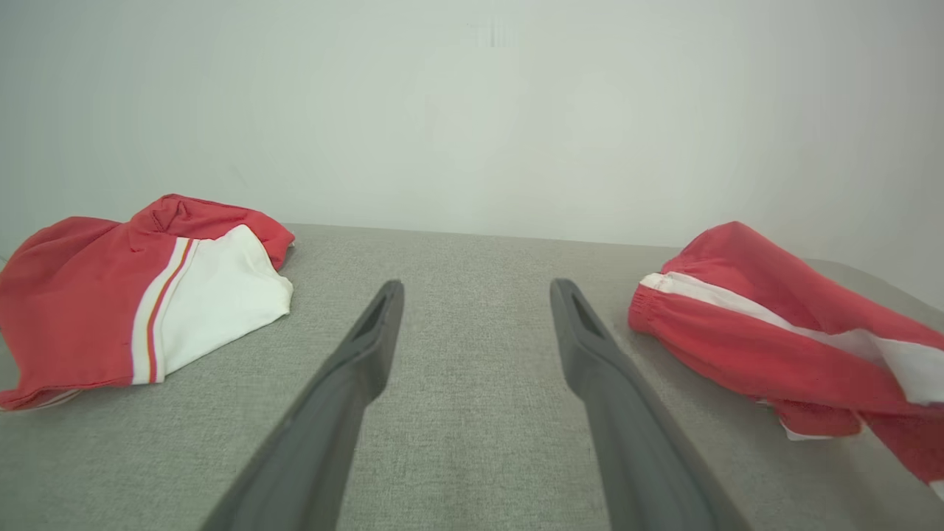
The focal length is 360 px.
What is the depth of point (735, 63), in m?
0.555
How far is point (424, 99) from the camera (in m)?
0.540
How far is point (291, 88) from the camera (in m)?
0.516
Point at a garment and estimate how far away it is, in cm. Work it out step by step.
Pixel: (774, 325)
Endpoints: (778, 416), (848, 289)
Size in the image = sqrt((848 - 778)^2 + (416 - 289)^2) = 145 px
Actual size: about 9.4 cm
Depth = focal length * actual size / size in the image = 360 * 9.4 / 145 = 23.3 cm
